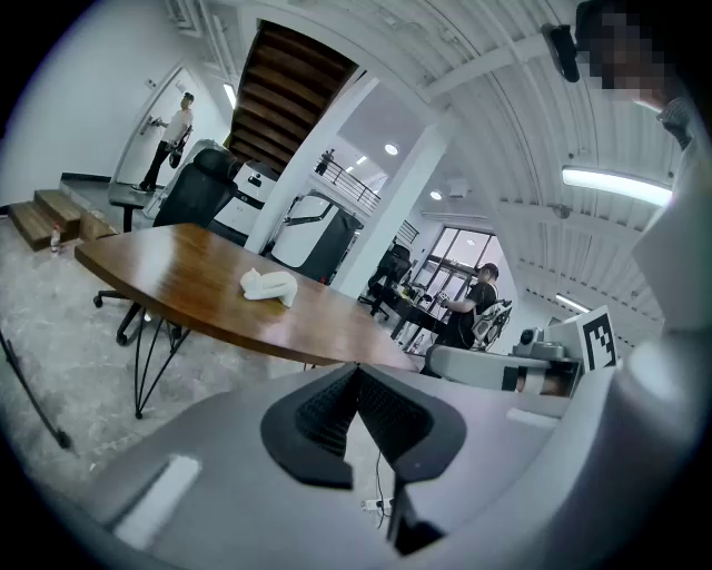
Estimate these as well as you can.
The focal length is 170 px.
The spot at column 411, row 338 to the soap at column 269, row 288, how far (cm)? Tell me briefly. approx 200 cm
Would you say the spot at column 250, row 301 or the spot at column 403, row 264 is farther from the camera? Tell me briefly. It's the spot at column 403, row 264.
What depth does the camera see the soap at column 269, row 288 at (cm)? Tell me briefly. It's 42 cm away.
does the spot at column 504, row 292 exceed 300 cm in distance from the camera yes
Which is farther from the spot the photo was taken from, the spot at column 348, row 237 or the spot at column 411, row 338? Tell me briefly. Looks like the spot at column 411, row 338.
